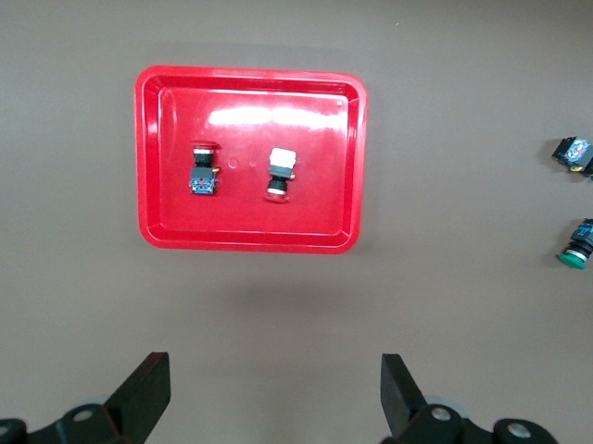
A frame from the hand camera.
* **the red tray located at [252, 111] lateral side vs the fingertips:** Left.
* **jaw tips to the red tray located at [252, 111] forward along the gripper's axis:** 39.3 centimeters.
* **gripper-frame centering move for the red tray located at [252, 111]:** Left by 6.1 centimeters, up by 20.1 centimeters.
